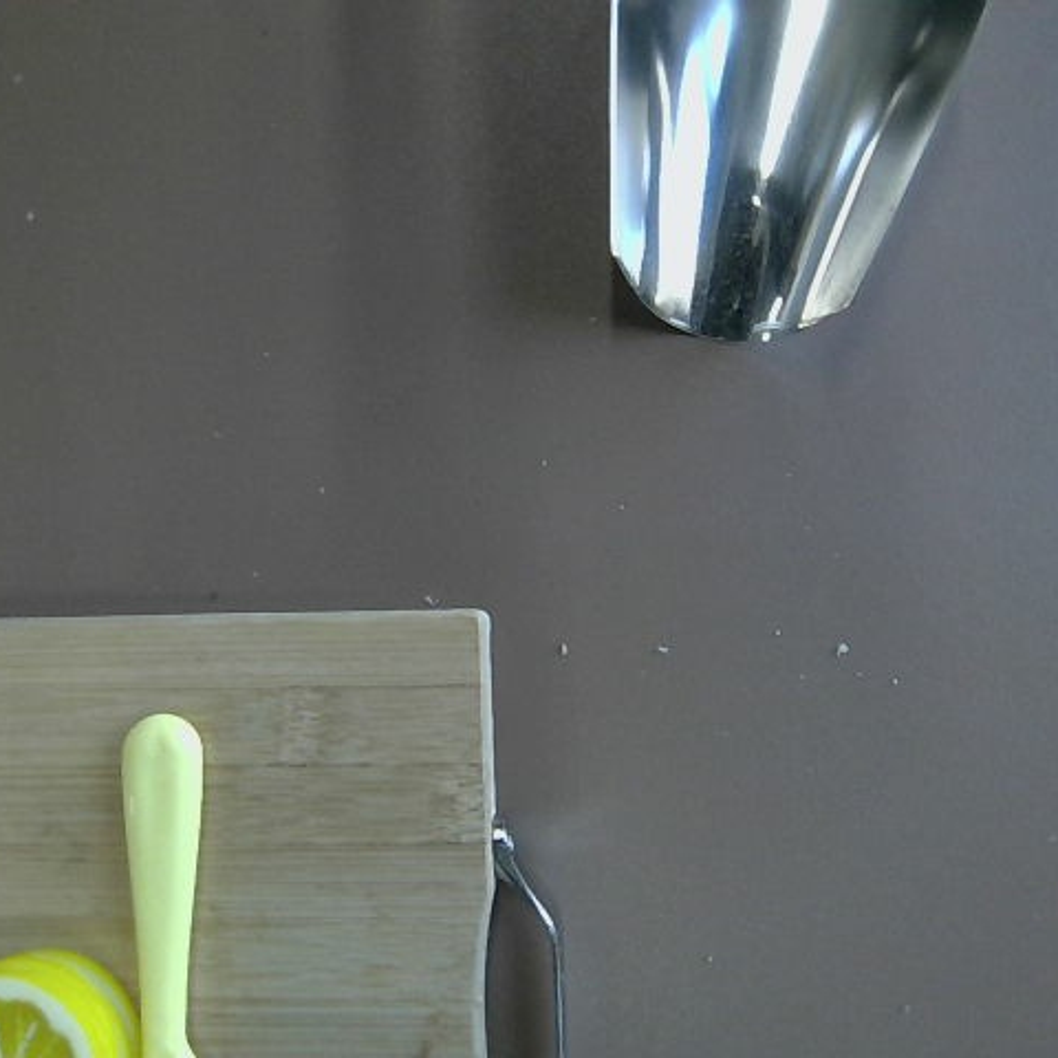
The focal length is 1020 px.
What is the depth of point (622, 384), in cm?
30.5
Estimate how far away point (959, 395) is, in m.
0.300
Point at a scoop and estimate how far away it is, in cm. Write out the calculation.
Pixel: (792, 157)
Edge pixels: (611, 170), (915, 170)
Span in the image = 915 - 611 = 304 px
Actual span ≈ 8.7 cm
Depth = focal length * actual span / span in the image = 1020 * 8.7 / 304 = 29.2 cm
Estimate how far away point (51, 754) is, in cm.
29.6
